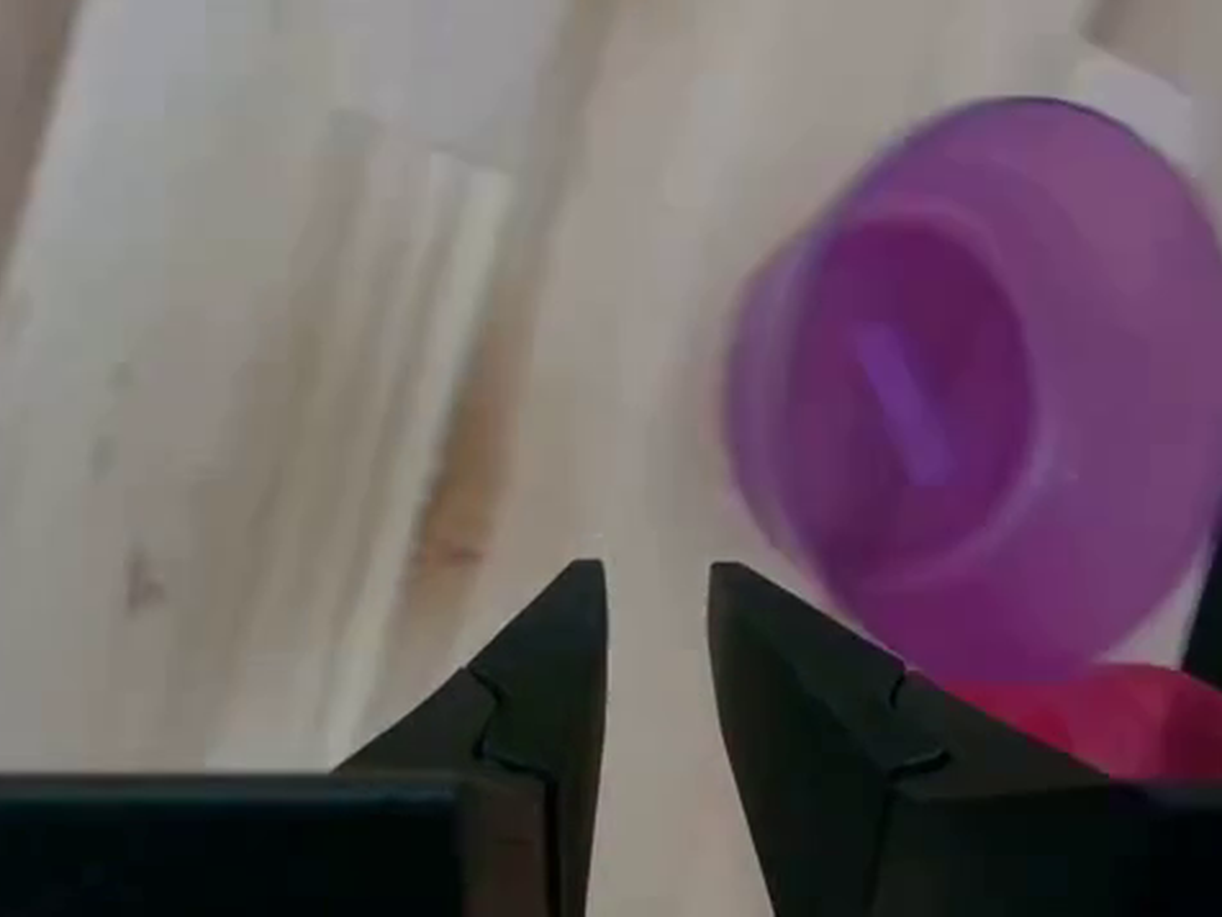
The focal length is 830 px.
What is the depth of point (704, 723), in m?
0.21
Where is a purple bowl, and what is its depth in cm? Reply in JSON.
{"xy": [981, 389], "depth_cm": 22.2}
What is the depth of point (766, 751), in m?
0.08
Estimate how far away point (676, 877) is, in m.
0.21
